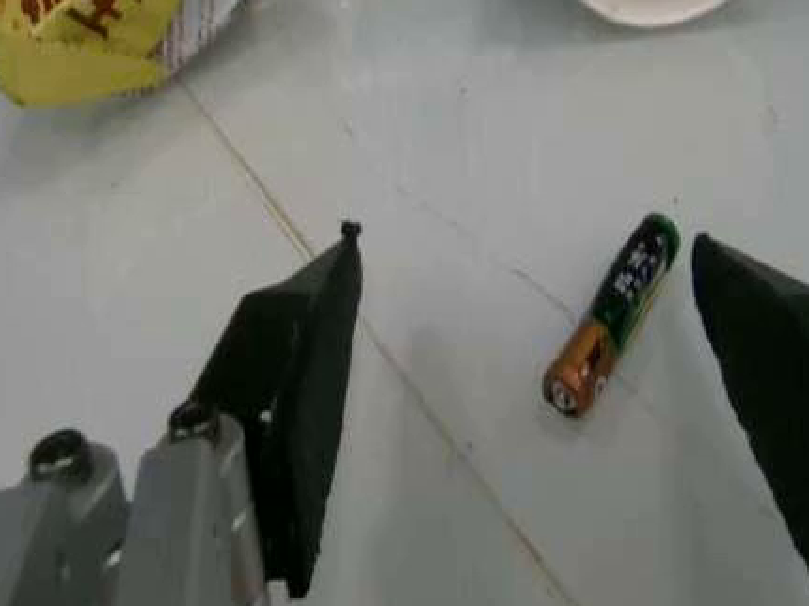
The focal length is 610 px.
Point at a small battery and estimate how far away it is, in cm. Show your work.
Position in the image: (574, 381)
Opposite edges: (593, 302), (636, 329)
Size in pixels = sqrt((636 - 593)**2 + (329 - 302)**2) = 51 px
Real size ~ 1.1 cm
Depth = focal length * real size / size in pixels = 610 * 1.1 / 51 = 13.2 cm
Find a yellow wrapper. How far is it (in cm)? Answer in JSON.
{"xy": [85, 8], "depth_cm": 18.8}
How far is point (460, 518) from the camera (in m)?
0.122
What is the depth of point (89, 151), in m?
0.203
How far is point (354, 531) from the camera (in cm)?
12.3
